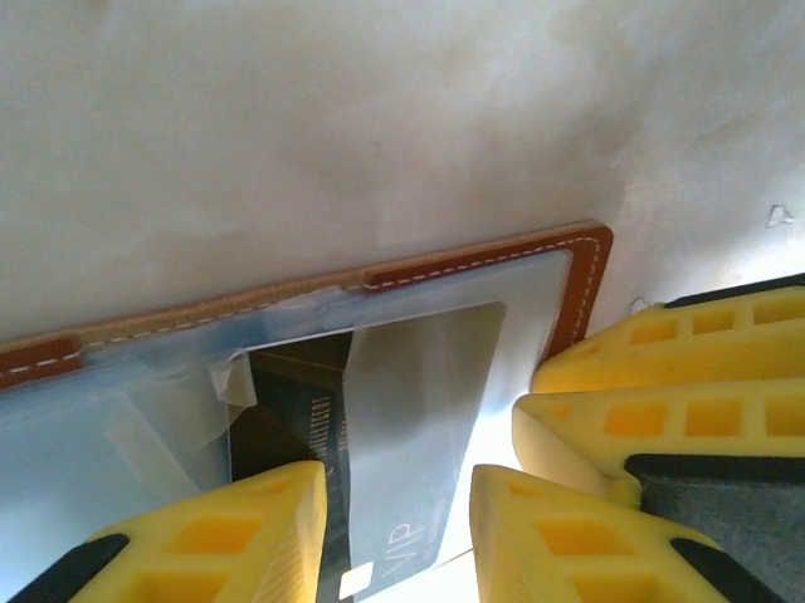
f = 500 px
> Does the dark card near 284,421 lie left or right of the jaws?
Left.
